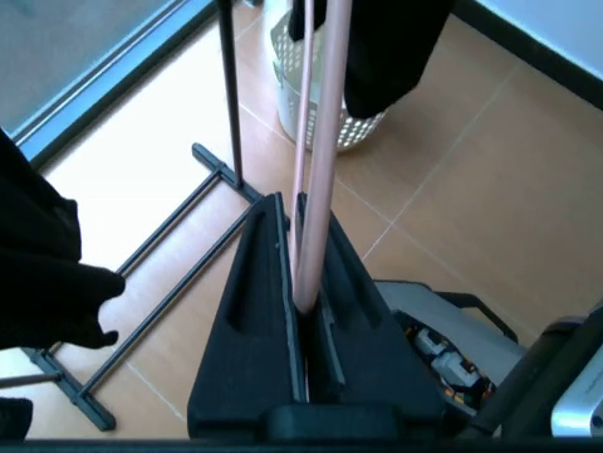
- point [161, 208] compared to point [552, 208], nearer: point [161, 208]
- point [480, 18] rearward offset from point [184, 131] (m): 0.3
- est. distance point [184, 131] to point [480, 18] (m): 1.2
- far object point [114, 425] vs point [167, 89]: point [167, 89]
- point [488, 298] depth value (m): 1.3
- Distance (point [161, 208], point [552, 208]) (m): 1.3
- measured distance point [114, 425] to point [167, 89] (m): 1.0
